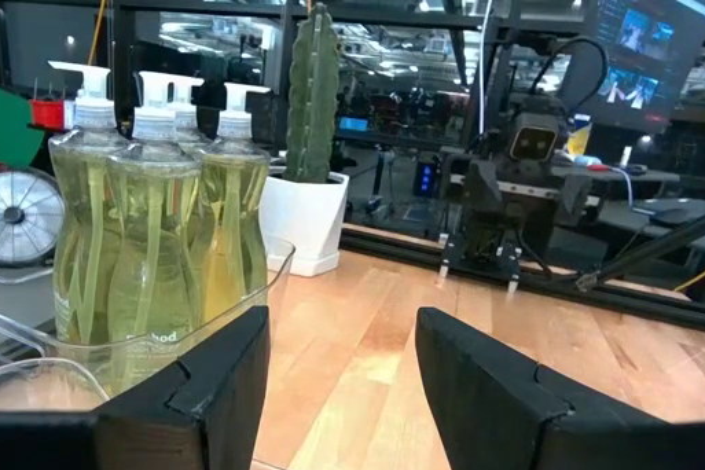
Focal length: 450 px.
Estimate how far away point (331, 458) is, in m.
0.33
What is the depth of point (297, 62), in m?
0.62
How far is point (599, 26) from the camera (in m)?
1.15
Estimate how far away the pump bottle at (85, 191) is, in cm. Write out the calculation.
Real size ≈ 20.9 cm
Endpoints: (83, 342), (88, 66)
Size in pixels = √((88 − 83)² + (342 − 66)²) = 276 px
Depth = focal length × real size ÷ size in pixels = 450 × 20.9 ÷ 276 = 34.1 cm
